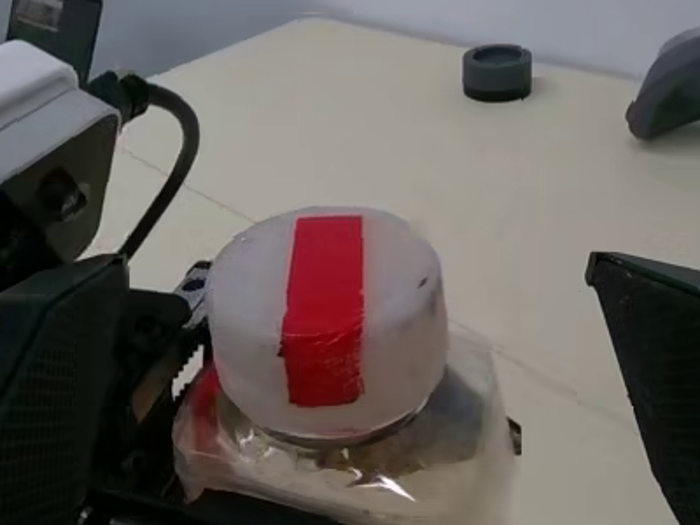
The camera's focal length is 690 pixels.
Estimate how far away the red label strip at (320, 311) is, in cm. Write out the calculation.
Real span ~ 1.0 cm
Opposite edges: (286, 311), (363, 311)
Span in the image = 363 - 286 = 77 px
Depth = focal length * real span / span in the image = 690 * 1.0 / 77 = 9.0 cm
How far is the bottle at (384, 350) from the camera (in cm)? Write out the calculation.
Real span ~ 4.3 cm
Opposite edges: (329, 515), (422, 240)
Span in the image = sqrt((422 - 329)**2 + (515 - 240)**2) = 290 px
Depth = focal length * real span / span in the image = 690 * 4.3 / 290 = 10.2 cm
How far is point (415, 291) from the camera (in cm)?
9.6
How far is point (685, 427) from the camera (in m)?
0.080
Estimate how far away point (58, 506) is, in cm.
7.3
